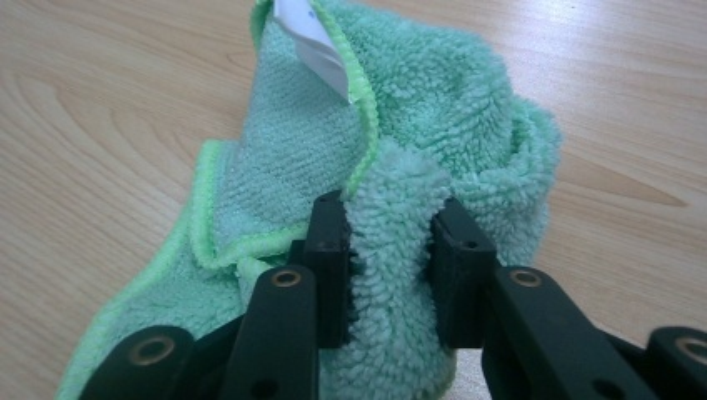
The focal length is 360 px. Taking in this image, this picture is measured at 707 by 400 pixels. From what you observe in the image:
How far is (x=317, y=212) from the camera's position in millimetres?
88

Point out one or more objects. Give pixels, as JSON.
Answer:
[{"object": "small white tag", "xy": [309, 39]}, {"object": "green cloth", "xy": [451, 125]}]

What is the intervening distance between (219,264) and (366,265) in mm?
41

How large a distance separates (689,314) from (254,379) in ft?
0.46

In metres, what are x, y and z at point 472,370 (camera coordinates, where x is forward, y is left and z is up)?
(0.101, -0.034, -0.048)

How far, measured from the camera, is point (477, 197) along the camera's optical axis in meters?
0.09

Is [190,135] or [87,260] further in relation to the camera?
[190,135]

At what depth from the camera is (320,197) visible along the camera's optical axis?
0.10 m

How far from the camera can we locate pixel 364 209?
8.7 centimetres

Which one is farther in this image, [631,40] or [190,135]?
[631,40]

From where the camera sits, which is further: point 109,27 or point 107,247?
point 109,27

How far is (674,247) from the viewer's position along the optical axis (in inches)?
5.00

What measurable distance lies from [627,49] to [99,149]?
0.819 ft

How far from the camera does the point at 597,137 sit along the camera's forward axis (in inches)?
5.99

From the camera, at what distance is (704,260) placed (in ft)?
0.41

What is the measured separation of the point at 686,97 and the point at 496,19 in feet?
0.31

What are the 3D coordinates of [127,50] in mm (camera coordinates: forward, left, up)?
(172, 108, 71)

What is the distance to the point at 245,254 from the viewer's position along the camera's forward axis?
96 mm
